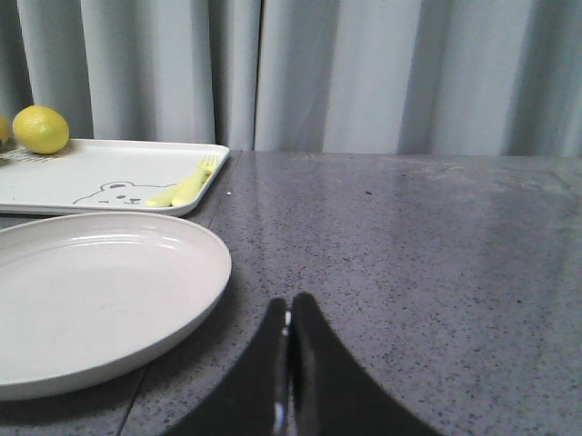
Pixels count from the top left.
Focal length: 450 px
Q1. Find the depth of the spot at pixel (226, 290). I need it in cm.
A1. 32.8 centimetres

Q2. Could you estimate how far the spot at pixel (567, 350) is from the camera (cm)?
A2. 27.4 centimetres

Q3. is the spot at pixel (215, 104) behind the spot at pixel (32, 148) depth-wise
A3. yes

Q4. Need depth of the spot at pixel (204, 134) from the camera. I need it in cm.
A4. 71.0 centimetres

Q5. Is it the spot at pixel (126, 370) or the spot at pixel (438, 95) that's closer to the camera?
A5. the spot at pixel (126, 370)

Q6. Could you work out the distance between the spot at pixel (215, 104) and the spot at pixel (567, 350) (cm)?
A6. 58.3 centimetres

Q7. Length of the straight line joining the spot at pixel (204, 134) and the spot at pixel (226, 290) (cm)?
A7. 43.0 centimetres

